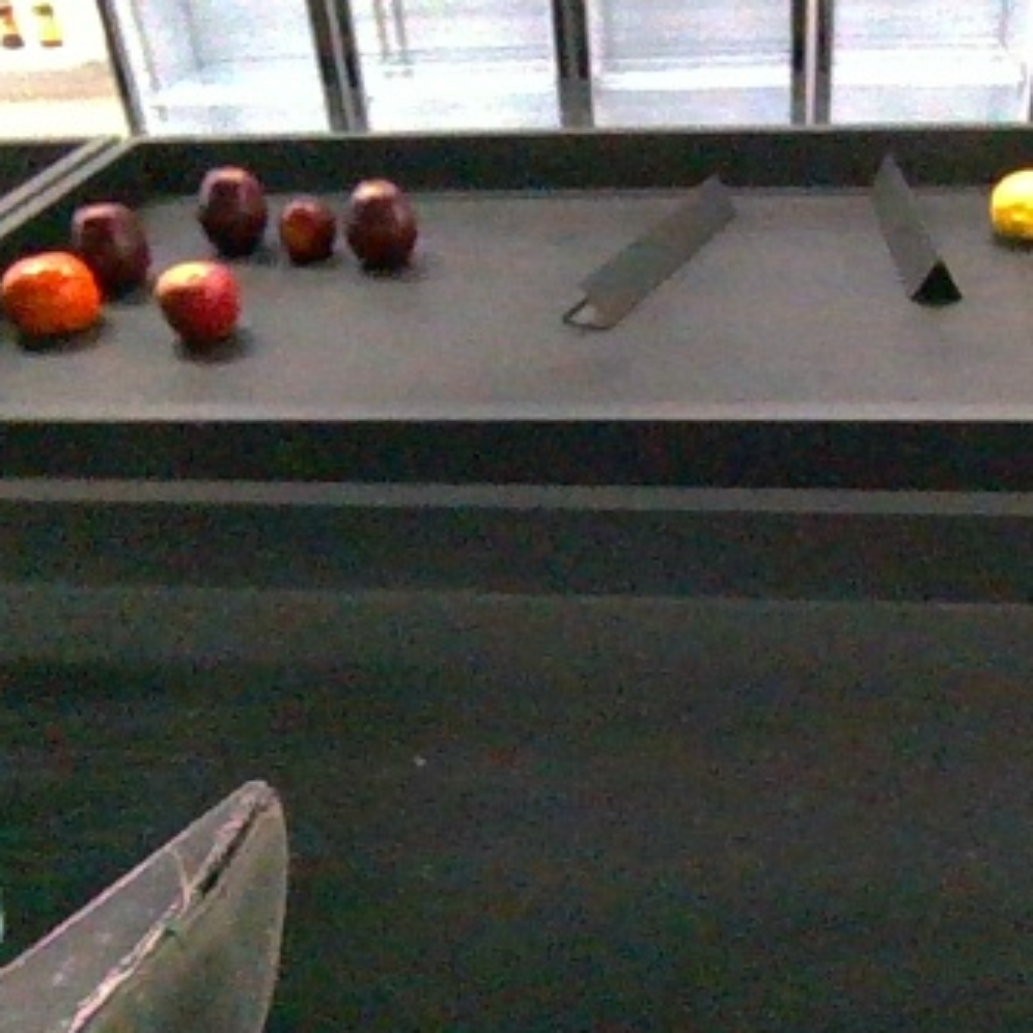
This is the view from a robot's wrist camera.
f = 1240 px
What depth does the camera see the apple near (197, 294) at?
114.1 cm
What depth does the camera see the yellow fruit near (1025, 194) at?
131.5 cm
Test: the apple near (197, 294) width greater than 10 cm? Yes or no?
no
